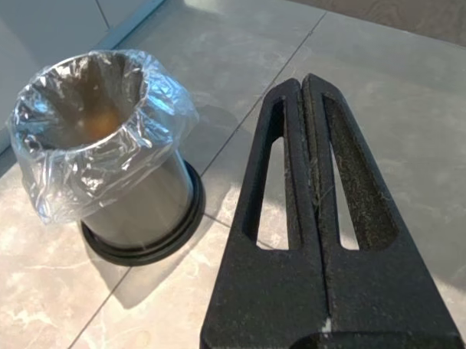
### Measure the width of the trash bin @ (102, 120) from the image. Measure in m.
0.207 metres

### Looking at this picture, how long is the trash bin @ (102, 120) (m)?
0.349 metres

